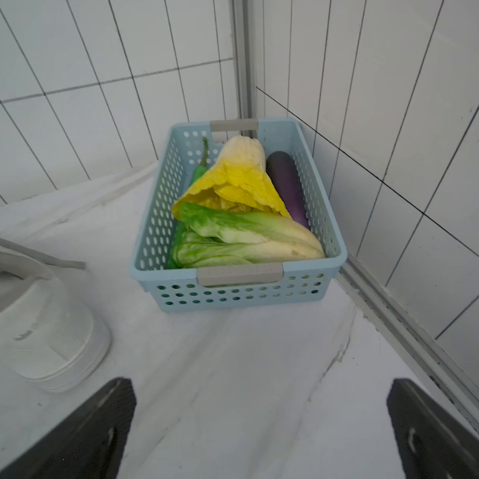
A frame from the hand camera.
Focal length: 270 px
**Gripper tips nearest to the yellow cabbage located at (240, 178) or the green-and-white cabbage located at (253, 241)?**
the green-and-white cabbage

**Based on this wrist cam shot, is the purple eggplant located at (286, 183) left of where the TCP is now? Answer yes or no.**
no

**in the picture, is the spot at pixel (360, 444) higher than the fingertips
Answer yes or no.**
no

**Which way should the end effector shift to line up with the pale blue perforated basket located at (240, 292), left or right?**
left

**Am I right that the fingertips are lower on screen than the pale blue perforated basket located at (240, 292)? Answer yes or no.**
yes

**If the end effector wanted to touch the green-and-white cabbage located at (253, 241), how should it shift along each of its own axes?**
left: 0.9 cm / down: 3.6 cm / forward: 18.2 cm

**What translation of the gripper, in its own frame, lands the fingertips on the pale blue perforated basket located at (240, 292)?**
left: 2.3 cm / down: 8.6 cm / forward: 16.8 cm

